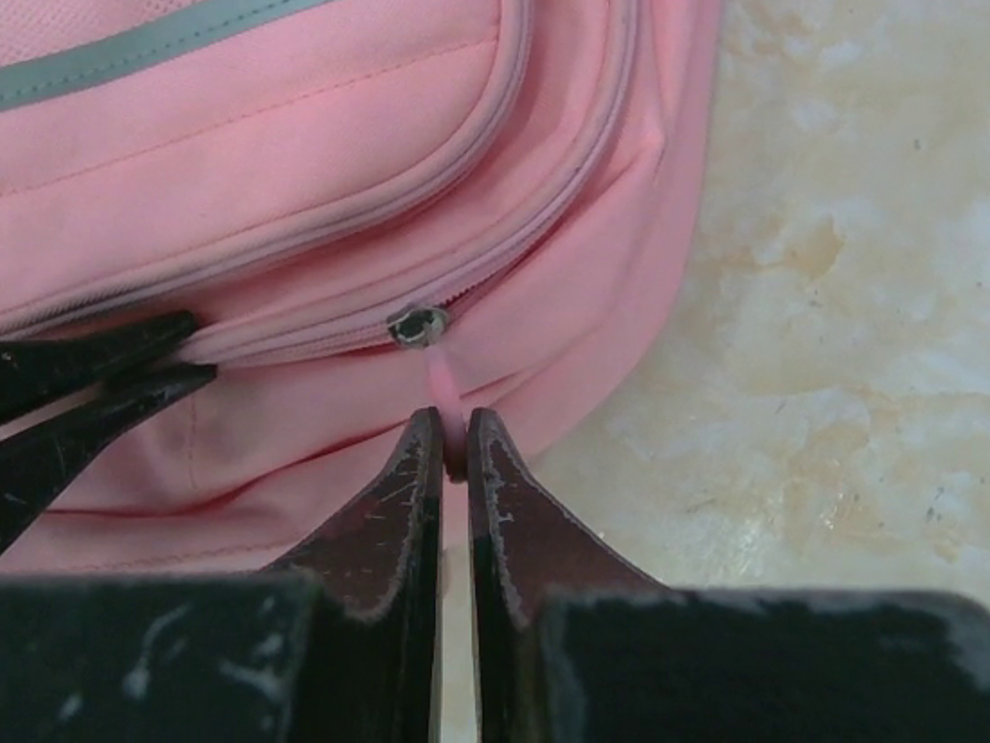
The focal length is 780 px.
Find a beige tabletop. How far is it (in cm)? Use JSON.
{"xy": [980, 240], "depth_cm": 24.3}
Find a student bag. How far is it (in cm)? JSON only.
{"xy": [80, 150], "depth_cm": 17.7}
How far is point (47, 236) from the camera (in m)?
0.176
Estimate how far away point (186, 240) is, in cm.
17.4
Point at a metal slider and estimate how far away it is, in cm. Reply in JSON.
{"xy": [414, 324], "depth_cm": 18.0}
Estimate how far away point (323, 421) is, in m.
0.190
